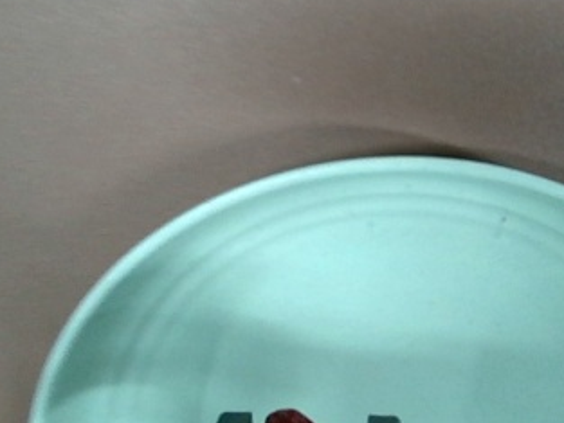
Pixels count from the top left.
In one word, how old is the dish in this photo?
Unknown
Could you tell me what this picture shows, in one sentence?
A pale green round plate with ringed edges sits on a plain brownish surface, with a small dark red object and two dark gripper tips just visible at the bottom edge.
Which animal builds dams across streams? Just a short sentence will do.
Beavers build dams across streams.
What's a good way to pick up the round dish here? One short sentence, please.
Grip it gently by the rim and keep it level.
Tell me if the plate seen at (527, 319) is nearer to the camera than 43 cm. True or false?
true
